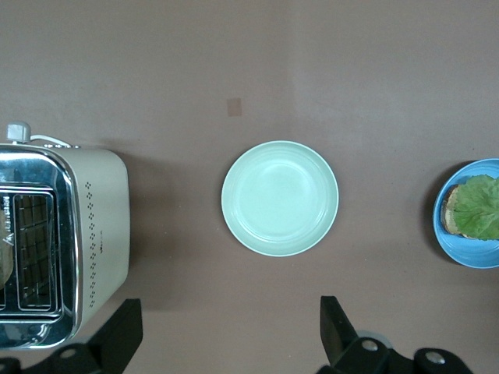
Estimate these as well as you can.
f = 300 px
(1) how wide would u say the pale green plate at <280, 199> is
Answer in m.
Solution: 0.201
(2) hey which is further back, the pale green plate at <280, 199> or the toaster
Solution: pale green plate
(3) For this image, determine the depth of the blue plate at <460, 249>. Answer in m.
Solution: 0.546
